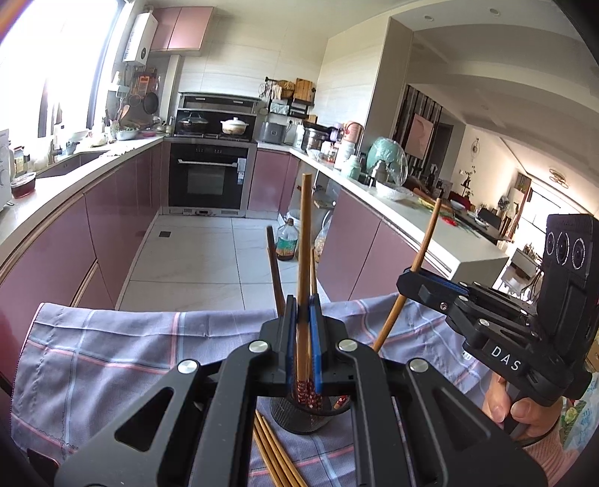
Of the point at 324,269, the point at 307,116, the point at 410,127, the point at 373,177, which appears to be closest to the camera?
the point at 373,177

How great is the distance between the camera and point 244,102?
2133 millimetres

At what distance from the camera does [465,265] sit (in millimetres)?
597

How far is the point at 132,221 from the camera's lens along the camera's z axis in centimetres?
123.5

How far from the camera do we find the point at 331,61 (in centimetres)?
193.9

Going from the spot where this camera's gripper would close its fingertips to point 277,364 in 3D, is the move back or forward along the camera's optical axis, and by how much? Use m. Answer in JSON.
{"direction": "back", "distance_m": 0.058}

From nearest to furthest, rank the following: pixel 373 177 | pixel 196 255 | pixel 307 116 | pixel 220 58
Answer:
1. pixel 373 177
2. pixel 196 255
3. pixel 220 58
4. pixel 307 116

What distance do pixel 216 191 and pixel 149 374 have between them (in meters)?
2.112

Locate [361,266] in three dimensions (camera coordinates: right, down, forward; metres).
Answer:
(0.288, 0.112, 1.080)

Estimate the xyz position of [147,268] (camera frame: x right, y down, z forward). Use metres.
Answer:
(-1.071, 0.173, 1.346)

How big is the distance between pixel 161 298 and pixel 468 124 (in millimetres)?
5433

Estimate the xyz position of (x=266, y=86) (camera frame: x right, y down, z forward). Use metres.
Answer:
(-0.387, -1.763, 2.153)

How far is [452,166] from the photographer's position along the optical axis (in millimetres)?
3717

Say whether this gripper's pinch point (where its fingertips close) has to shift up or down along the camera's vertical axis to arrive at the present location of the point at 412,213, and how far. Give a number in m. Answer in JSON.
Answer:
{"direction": "up", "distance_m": 0.162}

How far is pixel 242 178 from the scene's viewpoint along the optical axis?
2126 mm

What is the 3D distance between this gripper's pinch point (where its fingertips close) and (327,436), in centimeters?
22.8

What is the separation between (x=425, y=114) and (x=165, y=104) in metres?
3.812

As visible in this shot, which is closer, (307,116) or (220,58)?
(220,58)

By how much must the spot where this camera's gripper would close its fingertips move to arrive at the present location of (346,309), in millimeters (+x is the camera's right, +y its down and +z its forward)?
(85, 88, 282)

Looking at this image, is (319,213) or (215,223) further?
(215,223)

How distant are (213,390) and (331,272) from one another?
4.344 ft

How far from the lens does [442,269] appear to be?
0.641 meters

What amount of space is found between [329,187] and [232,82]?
5.751 feet

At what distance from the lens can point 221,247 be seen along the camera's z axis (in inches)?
71.22

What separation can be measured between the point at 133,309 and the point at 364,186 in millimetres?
1464

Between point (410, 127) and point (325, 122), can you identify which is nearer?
point (325, 122)

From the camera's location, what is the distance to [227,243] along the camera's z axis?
187.8cm
